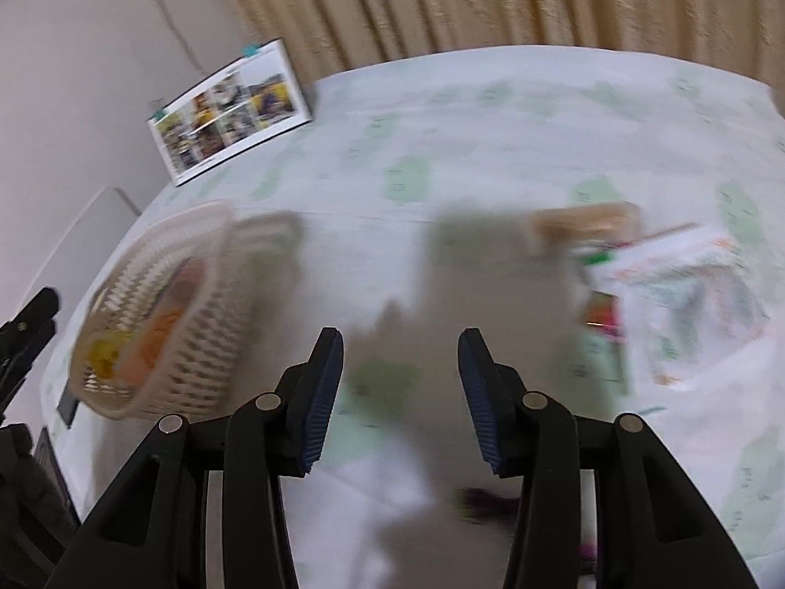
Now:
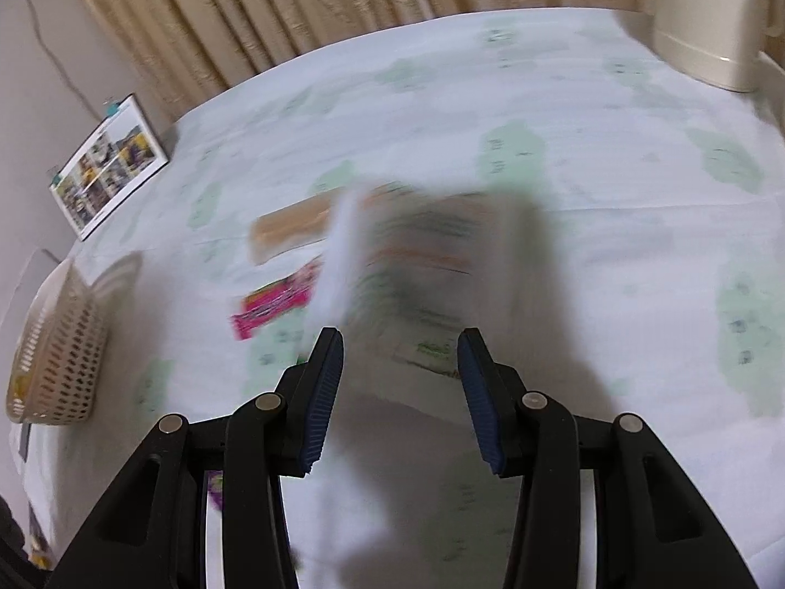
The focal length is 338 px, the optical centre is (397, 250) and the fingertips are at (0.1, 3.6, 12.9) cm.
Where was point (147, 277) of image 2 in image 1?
[320, 247]
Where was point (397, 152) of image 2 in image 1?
[652, 181]
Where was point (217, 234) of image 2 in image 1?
[447, 215]
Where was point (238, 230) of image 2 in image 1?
[487, 217]
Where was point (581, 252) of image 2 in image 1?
out of view
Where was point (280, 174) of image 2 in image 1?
[521, 169]
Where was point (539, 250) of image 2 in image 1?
[770, 295]
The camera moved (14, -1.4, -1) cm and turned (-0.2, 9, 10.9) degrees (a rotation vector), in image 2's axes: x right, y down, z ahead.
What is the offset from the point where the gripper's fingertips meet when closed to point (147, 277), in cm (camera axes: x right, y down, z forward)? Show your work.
Match in image 1: (320, 247)
Lens distortion: too large to triangulate
Estimated depth ≈ 25.4 cm
Right of the camera ≈ -23.6 cm
Down from the camera ≈ 2.6 cm
From the fingertips = (right, down, depth) - fingertips = (-23.6, 2.6, 25.4) - (0.1, 3.6, 12.9) = (-23.7, -1.0, 12.5) cm
Between the fingers? no
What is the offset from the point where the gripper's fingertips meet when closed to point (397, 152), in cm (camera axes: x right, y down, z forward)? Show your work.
Match in image 1: (652, 181)
Lens distortion: too large to triangulate
Estimated depth ≈ 22.6 cm
Right of the camera ≈ -0.1 cm
Down from the camera ≈ -6.7 cm
From the fingertips = (right, down, depth) - fingertips = (-0.1, -6.7, 22.6) - (0.1, 3.6, 12.9) = (-0.2, -10.3, 9.7) cm
Between the fingers? no
